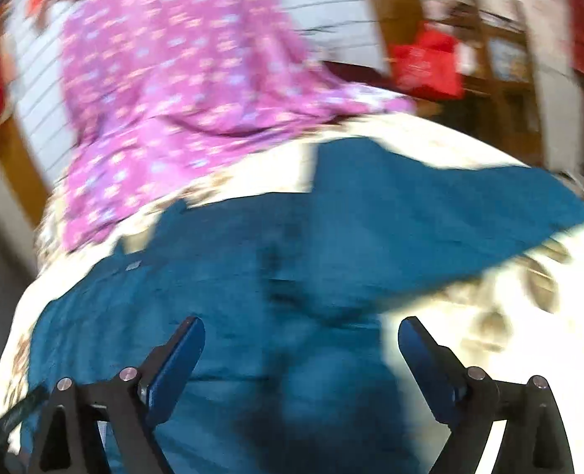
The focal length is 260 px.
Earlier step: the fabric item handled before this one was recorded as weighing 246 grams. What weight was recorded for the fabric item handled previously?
246 grams

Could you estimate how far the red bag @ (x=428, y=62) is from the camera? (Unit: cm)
70.8

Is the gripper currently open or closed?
The gripper is open.

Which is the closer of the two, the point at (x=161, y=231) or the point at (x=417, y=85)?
point at (x=161, y=231)

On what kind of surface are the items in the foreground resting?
They are resting on a light-coloured, patterned fabric that resembles a bed covering.

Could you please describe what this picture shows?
A dark blue garment with an outstretched sleeve lies on a pale patterned fabric beneath two black gripper fingers, with a pink patterned cloth and a red item in the background.

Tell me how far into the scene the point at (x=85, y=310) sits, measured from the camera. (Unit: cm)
31.2

